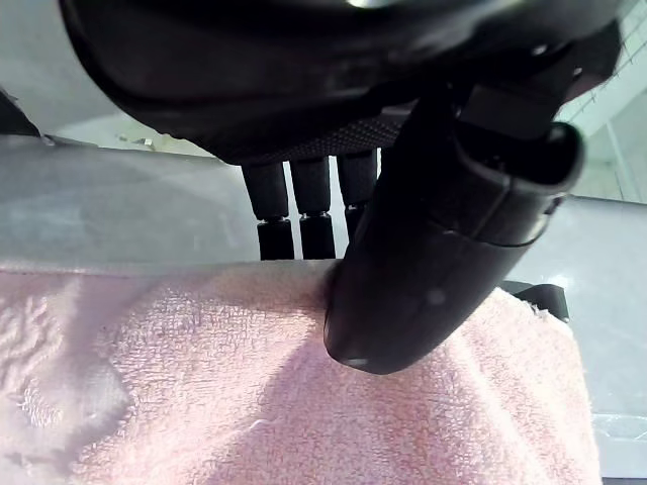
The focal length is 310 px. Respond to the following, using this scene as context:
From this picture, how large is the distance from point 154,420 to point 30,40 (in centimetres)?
26.2

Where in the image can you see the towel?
(252,404)

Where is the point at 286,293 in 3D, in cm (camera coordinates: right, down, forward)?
(-1.6, 1.3, 9.3)

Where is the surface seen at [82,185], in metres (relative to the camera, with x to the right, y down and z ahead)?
(-0.201, -0.053, 0.237)

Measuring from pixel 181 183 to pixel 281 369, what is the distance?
0.21 meters

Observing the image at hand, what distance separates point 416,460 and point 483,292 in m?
0.06

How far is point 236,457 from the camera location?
0.295 ft

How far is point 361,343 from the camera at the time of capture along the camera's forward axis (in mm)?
77

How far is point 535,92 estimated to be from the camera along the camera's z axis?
4.6 cm

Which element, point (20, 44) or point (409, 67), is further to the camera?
point (20, 44)

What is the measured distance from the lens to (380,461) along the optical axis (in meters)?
0.09

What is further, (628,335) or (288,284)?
(628,335)

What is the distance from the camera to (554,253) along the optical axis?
28.3cm

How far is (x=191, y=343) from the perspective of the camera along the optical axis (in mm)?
87

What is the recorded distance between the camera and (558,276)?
0.899ft

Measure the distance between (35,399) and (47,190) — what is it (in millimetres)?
206

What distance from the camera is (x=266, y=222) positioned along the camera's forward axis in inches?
4.57

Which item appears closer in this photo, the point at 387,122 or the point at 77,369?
the point at 387,122
